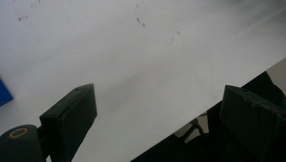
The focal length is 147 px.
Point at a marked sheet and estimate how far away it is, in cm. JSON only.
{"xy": [135, 61], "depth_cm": 20.1}
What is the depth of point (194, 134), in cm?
77.1
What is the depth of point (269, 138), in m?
0.06
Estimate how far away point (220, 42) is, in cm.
23.0
